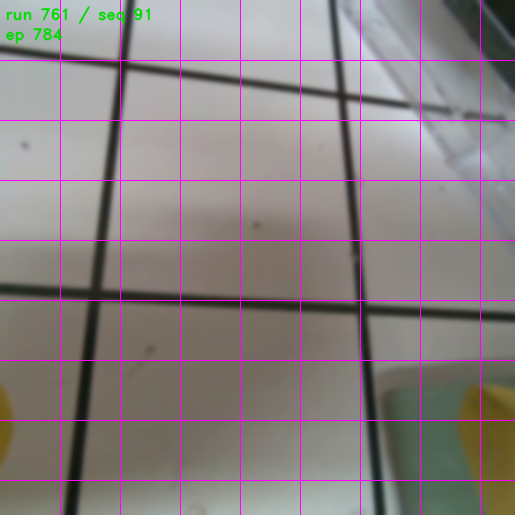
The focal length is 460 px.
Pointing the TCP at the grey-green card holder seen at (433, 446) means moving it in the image down.
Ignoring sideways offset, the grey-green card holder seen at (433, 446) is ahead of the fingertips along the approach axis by 0.043 m.
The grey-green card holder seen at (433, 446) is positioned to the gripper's right.
